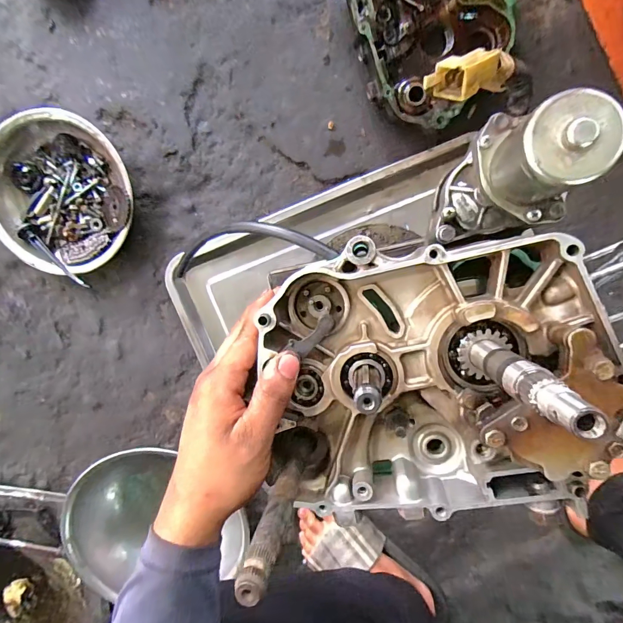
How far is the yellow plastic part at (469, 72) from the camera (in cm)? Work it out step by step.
Opposite edges: (422, 88), (516, 63)
Real size: about 5.5 cm
Apparent size = sqrt((516 - 422)^2 + (88 - 63)^2) = 97 px
Focal length: about 370 px
Depth = focal length * real size / apparent size = 370 * 5.5 / 97 = 21.0 cm
